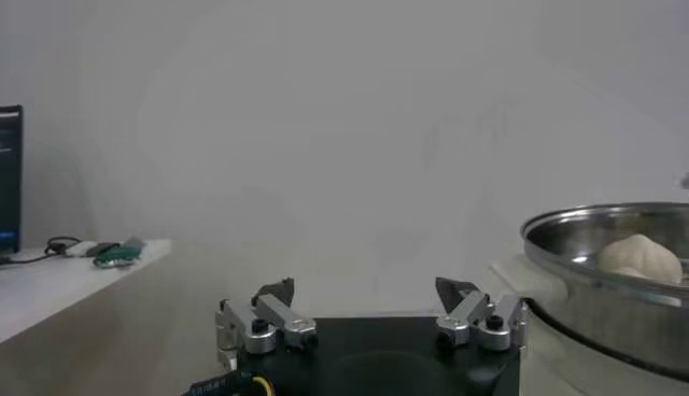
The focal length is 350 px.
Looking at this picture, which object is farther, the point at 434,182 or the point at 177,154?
the point at 177,154

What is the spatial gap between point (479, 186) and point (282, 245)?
0.389 m

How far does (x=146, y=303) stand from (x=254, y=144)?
0.423m

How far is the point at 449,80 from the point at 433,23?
99 millimetres

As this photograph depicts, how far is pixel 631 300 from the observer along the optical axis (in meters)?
0.269

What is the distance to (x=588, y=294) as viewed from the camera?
29.9cm

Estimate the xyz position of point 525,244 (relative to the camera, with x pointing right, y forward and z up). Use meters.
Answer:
(0.195, 0.386, -0.048)

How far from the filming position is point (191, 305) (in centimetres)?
74.4

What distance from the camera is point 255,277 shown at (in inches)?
28.27

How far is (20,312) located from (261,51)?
1.673 ft

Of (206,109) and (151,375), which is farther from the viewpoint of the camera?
(151,375)

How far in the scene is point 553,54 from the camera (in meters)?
0.588

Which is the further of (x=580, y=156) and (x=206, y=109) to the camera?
(x=206, y=109)

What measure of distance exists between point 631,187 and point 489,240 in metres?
0.256

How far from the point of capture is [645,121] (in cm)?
58.9

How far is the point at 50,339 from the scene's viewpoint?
79.4 centimetres

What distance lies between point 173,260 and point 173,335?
16.9 cm

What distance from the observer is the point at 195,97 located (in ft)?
2.194

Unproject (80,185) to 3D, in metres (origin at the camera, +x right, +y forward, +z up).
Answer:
(-0.556, 0.727, 0.033)

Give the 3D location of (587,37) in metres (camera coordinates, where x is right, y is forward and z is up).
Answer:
(0.395, 0.578, 0.271)

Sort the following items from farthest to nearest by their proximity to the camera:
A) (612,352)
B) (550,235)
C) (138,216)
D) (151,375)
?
1. (151,375)
2. (138,216)
3. (550,235)
4. (612,352)

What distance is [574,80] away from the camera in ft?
1.939

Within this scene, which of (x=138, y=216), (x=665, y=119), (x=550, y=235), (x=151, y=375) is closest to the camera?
(x=550, y=235)
